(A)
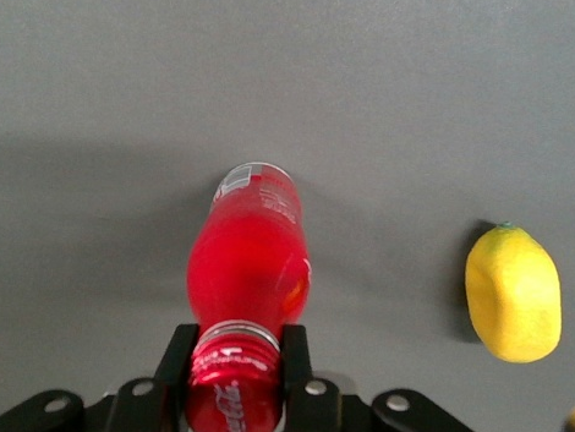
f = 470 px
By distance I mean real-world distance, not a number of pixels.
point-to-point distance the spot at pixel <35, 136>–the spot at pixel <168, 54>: 0.09 m
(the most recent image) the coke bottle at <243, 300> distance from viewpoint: 0.15 m
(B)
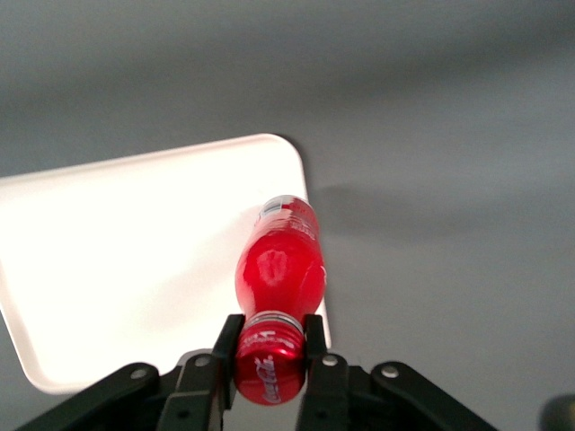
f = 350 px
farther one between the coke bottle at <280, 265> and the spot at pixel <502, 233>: the spot at pixel <502, 233>
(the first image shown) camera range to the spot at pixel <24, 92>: 0.26 m
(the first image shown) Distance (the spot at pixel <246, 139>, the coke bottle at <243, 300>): 0.15 m
